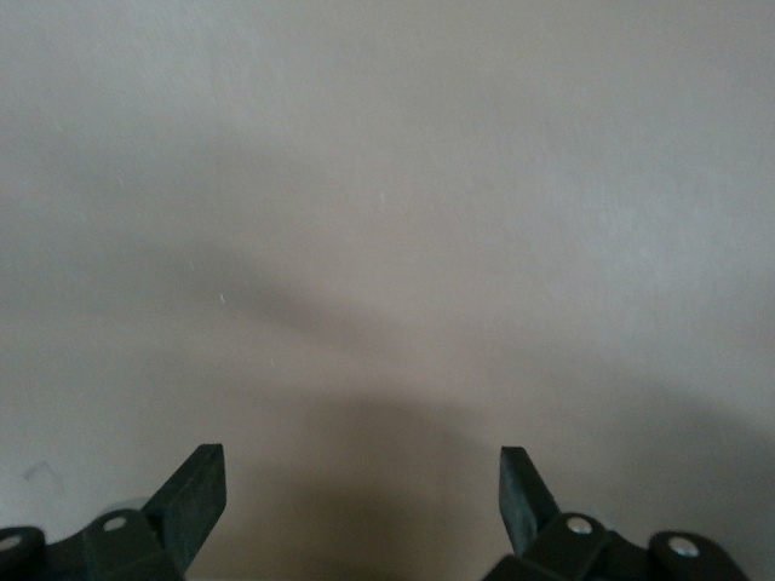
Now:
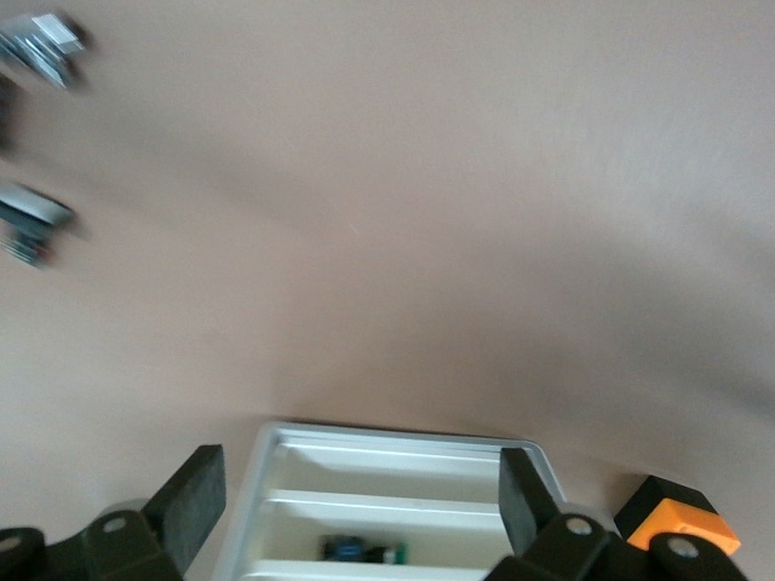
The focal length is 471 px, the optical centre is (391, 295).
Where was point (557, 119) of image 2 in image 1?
[502, 138]
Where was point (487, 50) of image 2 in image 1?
[389, 50]
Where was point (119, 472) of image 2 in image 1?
out of view
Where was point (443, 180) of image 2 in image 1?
[350, 236]
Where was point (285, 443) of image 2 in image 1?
out of view
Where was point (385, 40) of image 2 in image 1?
[247, 48]
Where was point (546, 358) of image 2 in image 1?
hidden
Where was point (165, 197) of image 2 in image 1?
out of view
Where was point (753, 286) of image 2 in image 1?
out of view
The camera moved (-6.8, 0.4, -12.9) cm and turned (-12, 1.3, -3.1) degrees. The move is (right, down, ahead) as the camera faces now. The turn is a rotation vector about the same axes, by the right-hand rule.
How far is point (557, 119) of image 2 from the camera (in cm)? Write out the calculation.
Match in image 1: (502, 138)
Lens distortion: small
Corrected for the turn = (502, 138) rotated by (12, -1.3, 3.1) degrees = (513, 27)
Shift in y = 27 − 119 = -92 px
Pixels from centre = 27 − 295 = -268 px
Depth = (focal length × move down − pixels from centre × move ahead) ÷ shift = (471 × 0.4 − (-268) × (-12.9)) ÷ (-92) = (188.4 − 3457.2) ÷ (-92) = -3268.8 ÷ (-92) = 35.5 cm
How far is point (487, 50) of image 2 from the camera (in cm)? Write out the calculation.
Match in image 1: (389, 50)
Lens distortion: small
Corrected for the turn = (389, 50) rotated by (12, -1.3, 3.1) degrees = (395, -93)
Shift in y = -93 − 50 = -143 px
Pixels from centre = -93 − 295 = -388 px
Depth = (focal length × move down − pixels from centre × move ahead) ÷ shift = (471 × 0.4 − (-388) × (-12.9)) ÷ (-143) = (188.4 − 5005.2) ÷ (-143) = -4816.8 ÷ (-143) = 33.7 cm
